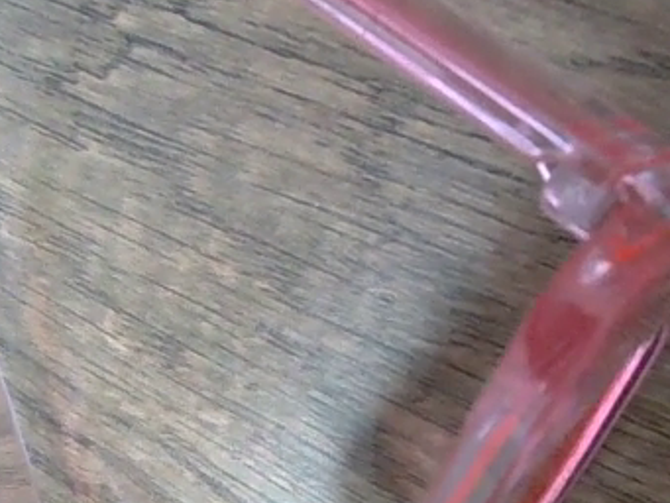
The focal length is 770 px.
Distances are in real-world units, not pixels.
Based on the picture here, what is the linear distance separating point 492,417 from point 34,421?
0.076m

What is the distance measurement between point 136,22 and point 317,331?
1.66 inches

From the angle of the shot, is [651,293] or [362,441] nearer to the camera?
[651,293]

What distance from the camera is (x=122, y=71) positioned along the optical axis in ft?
0.318

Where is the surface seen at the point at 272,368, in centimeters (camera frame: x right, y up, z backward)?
(-0.8, -1.5, -10.0)

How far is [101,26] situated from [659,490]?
3.32 inches

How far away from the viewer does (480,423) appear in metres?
0.088

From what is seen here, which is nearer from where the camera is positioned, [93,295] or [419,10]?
[419,10]

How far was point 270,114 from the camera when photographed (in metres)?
0.090

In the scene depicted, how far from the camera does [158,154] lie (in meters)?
0.098

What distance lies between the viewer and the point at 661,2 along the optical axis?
69mm

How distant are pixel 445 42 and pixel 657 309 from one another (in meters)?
0.034

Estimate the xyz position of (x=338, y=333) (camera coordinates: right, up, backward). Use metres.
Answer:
(0.001, -0.010, -0.093)

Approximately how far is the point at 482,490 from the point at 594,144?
0.143 ft

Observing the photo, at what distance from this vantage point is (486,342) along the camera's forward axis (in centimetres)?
8.5

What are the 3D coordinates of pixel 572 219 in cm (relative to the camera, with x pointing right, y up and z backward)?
(2.4, 0.3, -7.7)

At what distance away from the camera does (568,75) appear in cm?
7.4

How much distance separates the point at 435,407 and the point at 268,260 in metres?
0.027

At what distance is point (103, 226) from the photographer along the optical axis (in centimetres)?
10.6

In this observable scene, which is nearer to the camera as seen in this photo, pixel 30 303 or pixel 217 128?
pixel 217 128

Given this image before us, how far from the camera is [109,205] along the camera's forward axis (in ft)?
0.341
